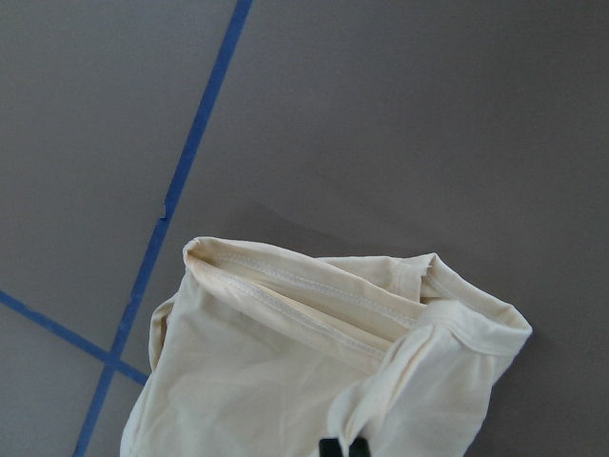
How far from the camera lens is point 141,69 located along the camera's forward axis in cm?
31.0

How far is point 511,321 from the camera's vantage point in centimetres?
25.2

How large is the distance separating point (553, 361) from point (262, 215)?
0.683 feet

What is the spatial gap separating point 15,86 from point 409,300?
330 mm

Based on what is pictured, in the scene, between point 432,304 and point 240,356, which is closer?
point 432,304

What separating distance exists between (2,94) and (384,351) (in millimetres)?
342

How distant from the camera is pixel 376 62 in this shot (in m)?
0.275

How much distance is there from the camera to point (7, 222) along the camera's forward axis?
1.168 feet

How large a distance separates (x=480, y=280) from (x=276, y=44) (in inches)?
7.90

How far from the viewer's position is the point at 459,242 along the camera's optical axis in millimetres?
277

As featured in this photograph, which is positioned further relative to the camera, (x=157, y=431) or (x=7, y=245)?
(x=7, y=245)

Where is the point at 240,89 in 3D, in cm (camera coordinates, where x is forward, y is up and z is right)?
(29.7, 9.3, -4.4)

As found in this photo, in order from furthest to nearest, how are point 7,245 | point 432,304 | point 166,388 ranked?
point 7,245
point 166,388
point 432,304

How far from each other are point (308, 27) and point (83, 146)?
18.7 cm

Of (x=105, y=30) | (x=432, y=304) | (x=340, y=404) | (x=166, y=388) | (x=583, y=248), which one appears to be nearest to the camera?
(x=340, y=404)

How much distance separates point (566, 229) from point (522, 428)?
131 mm

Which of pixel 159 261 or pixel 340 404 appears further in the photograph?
pixel 159 261

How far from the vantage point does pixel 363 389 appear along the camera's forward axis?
18.6 centimetres

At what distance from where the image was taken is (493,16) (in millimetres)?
257

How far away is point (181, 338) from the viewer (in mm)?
286

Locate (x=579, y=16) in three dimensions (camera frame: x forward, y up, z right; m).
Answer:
(0.246, 0.118, 0.154)

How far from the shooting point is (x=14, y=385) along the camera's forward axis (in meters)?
0.376

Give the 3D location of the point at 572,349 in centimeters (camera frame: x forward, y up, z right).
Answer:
(27.0, -7.6, 16.4)
